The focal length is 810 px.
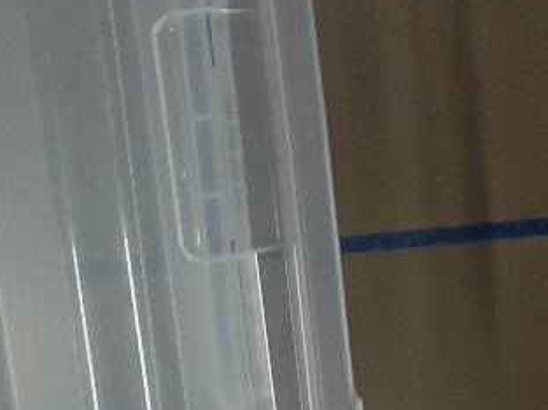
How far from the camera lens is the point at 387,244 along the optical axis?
1.590ft

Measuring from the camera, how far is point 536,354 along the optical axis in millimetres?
496

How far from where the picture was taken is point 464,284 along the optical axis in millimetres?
490

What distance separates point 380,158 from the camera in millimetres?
482

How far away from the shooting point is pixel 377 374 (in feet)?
1.597

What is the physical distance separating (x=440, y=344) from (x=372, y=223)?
83mm

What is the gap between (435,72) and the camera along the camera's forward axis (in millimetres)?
483

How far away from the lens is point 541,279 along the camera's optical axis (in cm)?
49.4

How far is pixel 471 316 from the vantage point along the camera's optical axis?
0.491 metres

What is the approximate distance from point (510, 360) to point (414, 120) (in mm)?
153

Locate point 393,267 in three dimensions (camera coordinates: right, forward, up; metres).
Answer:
(0.069, 0.485, -0.037)

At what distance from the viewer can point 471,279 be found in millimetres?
490

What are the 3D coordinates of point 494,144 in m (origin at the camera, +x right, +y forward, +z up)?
(0.126, 0.488, 0.034)

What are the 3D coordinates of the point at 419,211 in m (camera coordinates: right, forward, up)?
(0.084, 0.486, -0.004)
